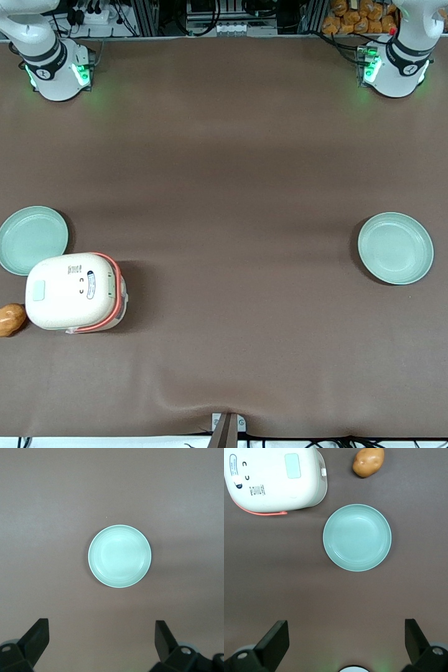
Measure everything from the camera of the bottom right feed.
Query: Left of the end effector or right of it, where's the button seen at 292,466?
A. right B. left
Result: B
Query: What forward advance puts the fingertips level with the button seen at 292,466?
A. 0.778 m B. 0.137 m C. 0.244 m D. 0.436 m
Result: C
